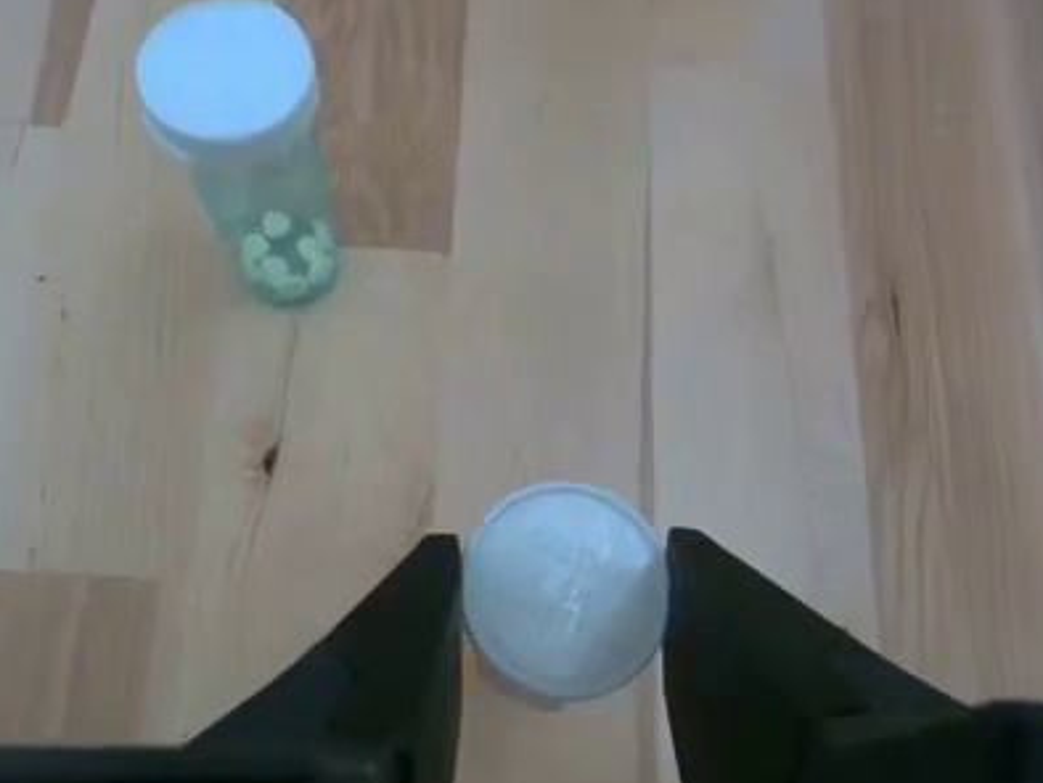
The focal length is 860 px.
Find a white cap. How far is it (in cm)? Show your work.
Pixel: (567, 583)
Endpoints: (566, 485), (566, 702)
Apparent span = 702 - 485 = 217 px
True span ≈ 2.5 cm
Depth = focal length × true span / apparent span = 860 × 2.5 / 217 = 9.9 cm
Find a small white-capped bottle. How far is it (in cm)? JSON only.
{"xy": [226, 70], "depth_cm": 12.6}
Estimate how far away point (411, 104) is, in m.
0.198
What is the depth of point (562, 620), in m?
0.099
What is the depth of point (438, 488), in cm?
17.0
